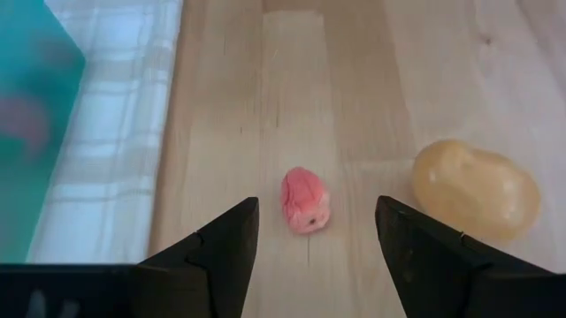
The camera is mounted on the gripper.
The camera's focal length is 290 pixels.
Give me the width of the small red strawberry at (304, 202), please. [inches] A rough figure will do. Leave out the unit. 1
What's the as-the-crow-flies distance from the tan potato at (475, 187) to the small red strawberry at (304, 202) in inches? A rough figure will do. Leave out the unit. 3
